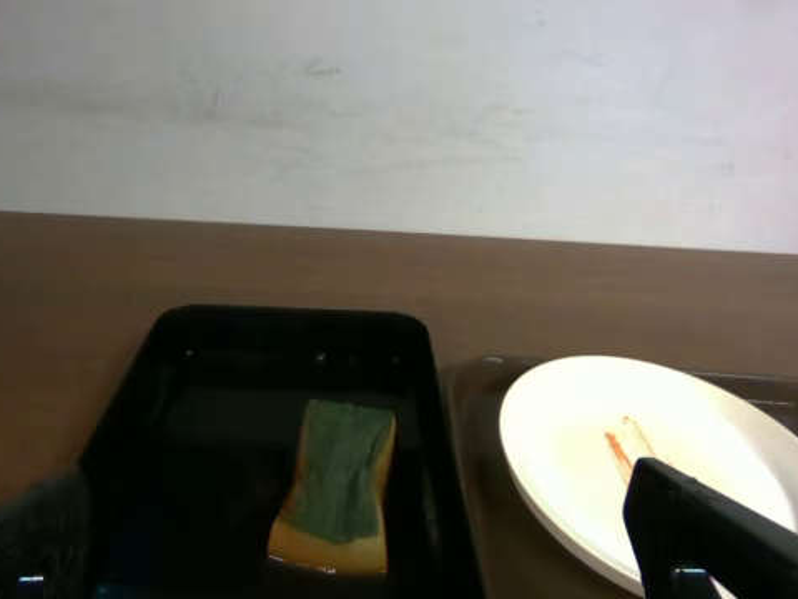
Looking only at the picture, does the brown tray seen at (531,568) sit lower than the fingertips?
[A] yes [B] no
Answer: A
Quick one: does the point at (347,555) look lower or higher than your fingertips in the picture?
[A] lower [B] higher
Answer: A
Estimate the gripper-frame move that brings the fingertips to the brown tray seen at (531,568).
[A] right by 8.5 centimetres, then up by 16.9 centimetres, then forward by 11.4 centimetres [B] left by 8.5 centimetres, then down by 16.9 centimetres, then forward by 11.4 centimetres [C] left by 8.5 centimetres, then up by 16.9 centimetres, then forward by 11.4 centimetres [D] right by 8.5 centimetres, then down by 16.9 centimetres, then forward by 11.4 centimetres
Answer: D
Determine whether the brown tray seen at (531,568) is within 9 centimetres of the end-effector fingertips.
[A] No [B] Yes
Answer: A
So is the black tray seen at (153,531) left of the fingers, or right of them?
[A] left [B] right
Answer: A
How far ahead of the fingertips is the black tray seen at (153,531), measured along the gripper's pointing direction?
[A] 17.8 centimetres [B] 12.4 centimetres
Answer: B
